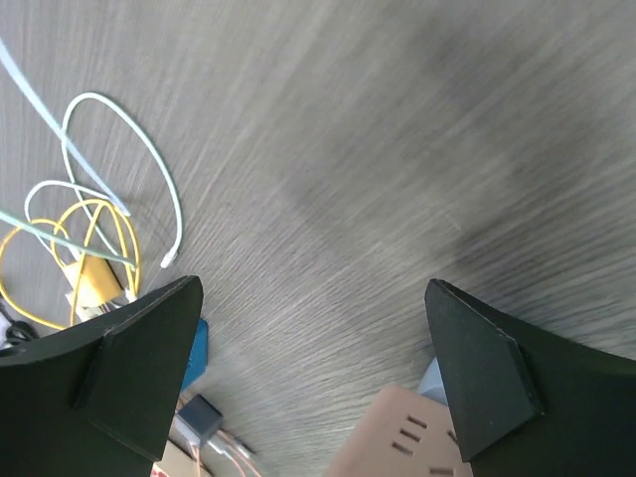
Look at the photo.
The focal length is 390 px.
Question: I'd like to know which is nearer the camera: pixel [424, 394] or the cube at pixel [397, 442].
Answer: cube at pixel [397, 442]

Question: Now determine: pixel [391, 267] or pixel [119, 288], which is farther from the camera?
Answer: pixel [119, 288]

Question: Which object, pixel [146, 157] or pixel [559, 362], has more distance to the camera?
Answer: pixel [146, 157]

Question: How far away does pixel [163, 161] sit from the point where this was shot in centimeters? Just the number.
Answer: 24.1

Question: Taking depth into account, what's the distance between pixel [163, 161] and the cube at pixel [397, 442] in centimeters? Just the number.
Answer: 20.2

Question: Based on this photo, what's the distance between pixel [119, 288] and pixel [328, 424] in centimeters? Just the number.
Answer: 22.8

